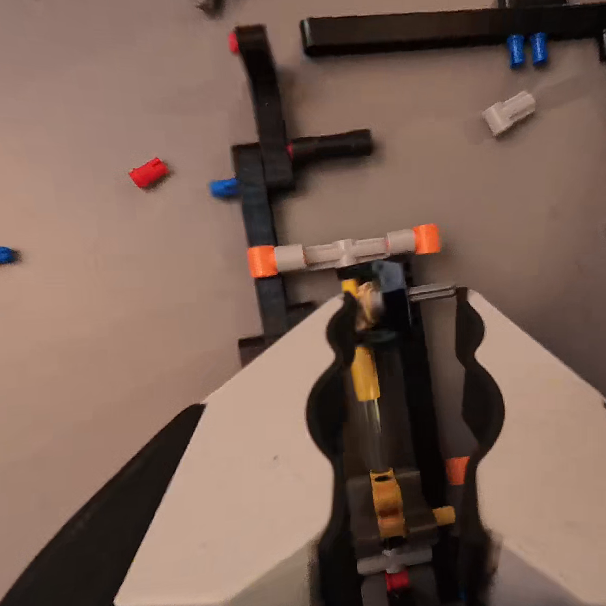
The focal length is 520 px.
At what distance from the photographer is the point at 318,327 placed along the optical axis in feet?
0.38

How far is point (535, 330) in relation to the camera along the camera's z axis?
0.17 meters

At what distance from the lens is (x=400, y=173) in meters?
0.17

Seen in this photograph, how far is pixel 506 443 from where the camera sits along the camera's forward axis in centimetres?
7.8

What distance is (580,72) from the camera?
171 mm

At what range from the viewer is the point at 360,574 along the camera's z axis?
16.0 centimetres

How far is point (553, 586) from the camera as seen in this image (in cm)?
5.6

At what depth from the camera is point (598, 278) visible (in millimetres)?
168
